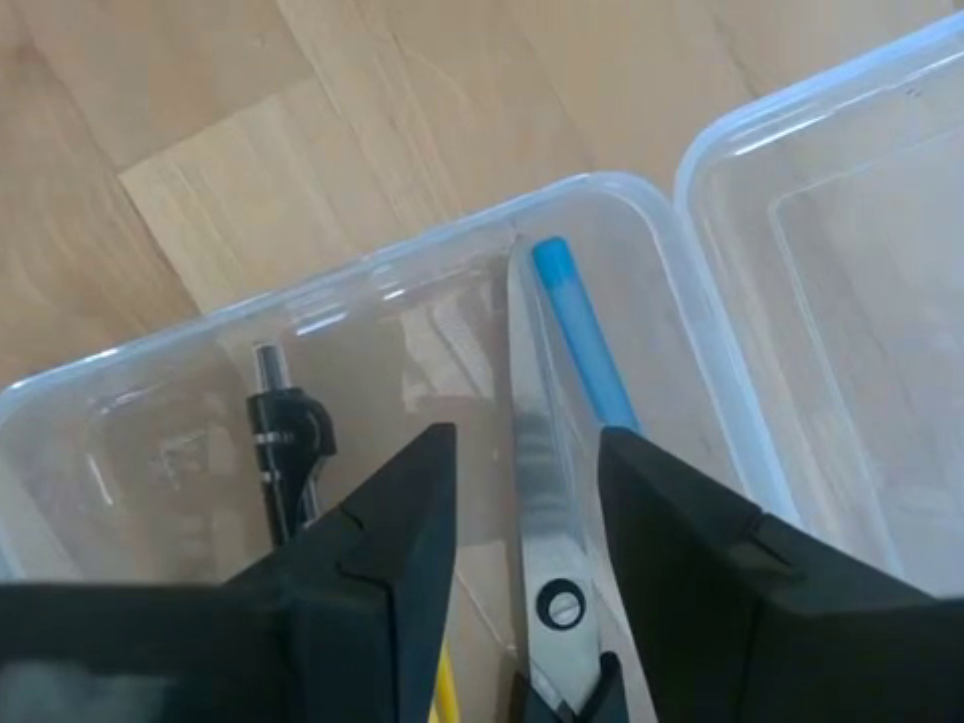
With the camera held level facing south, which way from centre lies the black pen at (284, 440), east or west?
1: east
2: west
1
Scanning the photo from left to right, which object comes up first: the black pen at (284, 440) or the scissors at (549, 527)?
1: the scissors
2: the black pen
2
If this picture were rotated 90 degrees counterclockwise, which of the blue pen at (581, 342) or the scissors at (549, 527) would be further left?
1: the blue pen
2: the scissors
1
